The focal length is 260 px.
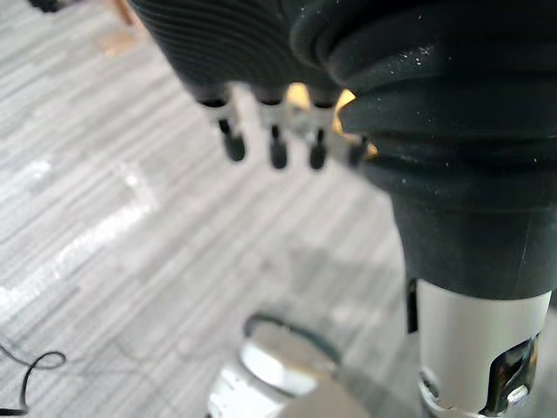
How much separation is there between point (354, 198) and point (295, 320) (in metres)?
0.29

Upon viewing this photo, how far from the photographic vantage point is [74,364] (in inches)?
17.84

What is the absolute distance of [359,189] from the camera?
607 mm

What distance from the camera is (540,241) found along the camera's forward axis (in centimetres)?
5.4

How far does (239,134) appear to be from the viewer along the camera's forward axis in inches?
6.61

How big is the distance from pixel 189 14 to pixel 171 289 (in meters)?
0.52

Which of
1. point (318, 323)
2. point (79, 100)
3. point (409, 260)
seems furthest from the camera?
point (79, 100)

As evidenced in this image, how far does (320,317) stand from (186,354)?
0.24 metres

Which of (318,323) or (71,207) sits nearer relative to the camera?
(318,323)

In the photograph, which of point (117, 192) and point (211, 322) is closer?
point (211, 322)

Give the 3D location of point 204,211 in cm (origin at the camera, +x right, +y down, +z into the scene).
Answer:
(-18.2, -1.5, 58.5)

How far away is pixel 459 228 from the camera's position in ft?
0.20

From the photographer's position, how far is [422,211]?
0.07 m

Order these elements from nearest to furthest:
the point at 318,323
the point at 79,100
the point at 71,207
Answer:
1. the point at 318,323
2. the point at 71,207
3. the point at 79,100

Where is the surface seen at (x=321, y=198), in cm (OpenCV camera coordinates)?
(8.1, -4.3, 59.8)

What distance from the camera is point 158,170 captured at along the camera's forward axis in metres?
0.63

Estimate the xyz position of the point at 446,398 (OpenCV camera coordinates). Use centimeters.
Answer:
(5.3, 6.0, 8.8)

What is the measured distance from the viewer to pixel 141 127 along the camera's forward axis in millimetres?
692

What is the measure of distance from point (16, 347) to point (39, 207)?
29.1 centimetres

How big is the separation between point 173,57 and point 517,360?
141mm

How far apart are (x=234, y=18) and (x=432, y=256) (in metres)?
0.08

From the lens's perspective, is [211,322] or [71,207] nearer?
[211,322]

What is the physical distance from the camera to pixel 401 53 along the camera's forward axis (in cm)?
5.3
